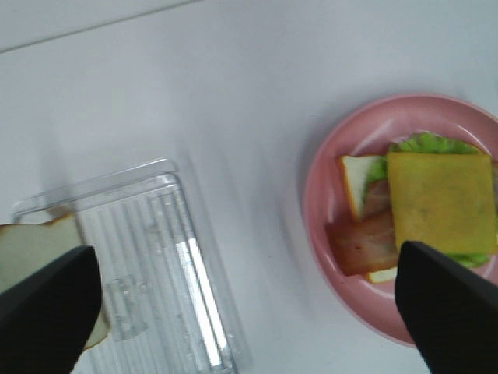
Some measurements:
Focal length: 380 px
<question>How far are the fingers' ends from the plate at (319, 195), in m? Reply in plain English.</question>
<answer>The gap from the gripper tips to the plate at (319, 195) is around 0.226 m.</answer>
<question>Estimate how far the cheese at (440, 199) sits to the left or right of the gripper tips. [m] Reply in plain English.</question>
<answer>The side offset from the fingertips to the cheese at (440, 199) works out to 0.155 m to the right.</answer>
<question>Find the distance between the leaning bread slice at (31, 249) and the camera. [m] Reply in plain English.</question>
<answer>The z-distance from the camera to the leaning bread slice at (31, 249) is 0.299 m.</answer>
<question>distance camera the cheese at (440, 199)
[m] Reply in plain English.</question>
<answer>The cheese at (440, 199) lies at roughly 0.307 m from the camera.</answer>
